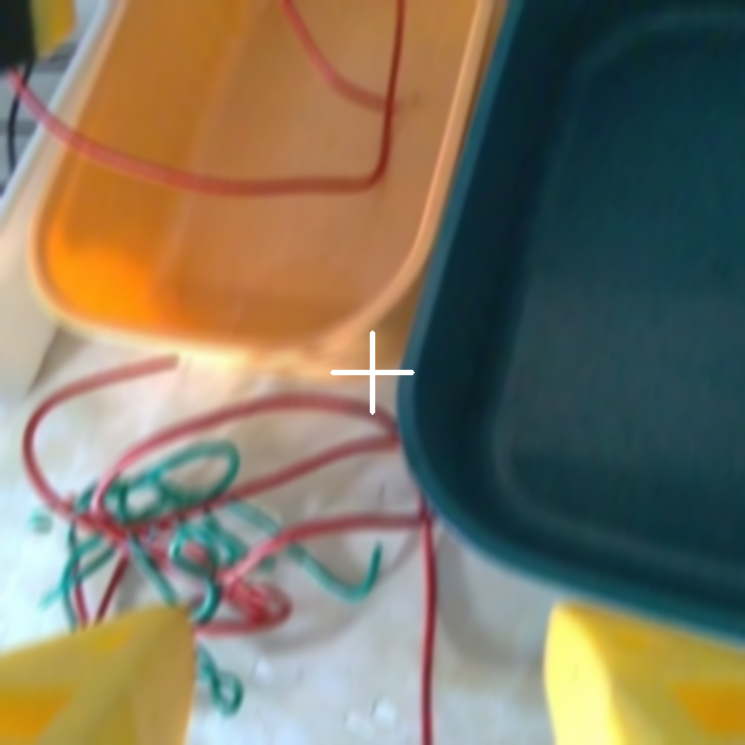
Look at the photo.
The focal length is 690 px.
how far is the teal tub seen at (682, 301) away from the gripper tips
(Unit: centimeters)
Approximately 19.6 centimetres.

